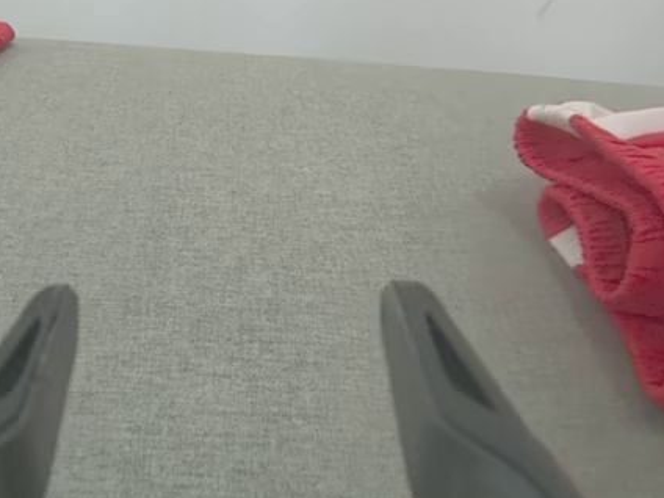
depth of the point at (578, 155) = 26.8 cm
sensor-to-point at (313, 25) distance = 60.9 cm
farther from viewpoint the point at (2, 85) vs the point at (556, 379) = the point at (2, 85)
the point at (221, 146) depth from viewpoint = 32.2 cm
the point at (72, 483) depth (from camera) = 18.3 cm
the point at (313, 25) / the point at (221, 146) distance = 31.8 cm
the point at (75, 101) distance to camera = 34.7 cm
